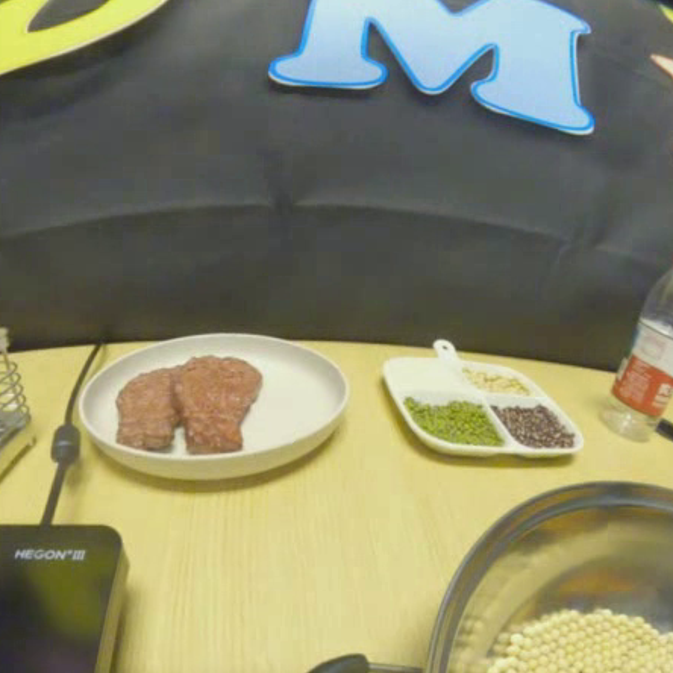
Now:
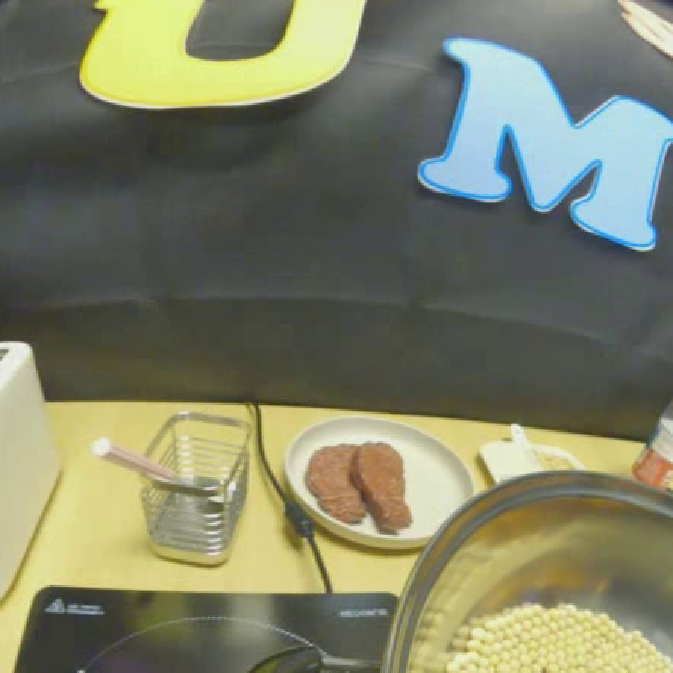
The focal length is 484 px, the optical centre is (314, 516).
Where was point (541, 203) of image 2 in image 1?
[430, 85]
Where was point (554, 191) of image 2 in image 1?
[443, 73]
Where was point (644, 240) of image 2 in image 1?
[578, 123]
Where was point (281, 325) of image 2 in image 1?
[124, 246]
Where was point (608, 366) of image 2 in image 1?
[564, 270]
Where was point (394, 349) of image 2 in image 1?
[266, 259]
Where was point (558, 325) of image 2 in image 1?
[482, 216]
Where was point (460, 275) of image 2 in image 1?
[333, 162]
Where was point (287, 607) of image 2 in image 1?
out of view
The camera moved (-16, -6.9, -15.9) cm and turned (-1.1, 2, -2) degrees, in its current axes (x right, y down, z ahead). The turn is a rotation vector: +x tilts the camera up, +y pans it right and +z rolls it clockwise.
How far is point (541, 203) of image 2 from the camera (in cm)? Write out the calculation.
In image 1: (430, 85)
Lens distortion: too large to triangulate
Depth ≈ 42.8 cm
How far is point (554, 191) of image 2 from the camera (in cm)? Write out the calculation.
In image 1: (443, 73)
Lens distortion: too large to triangulate
Depth ≈ 41.3 cm
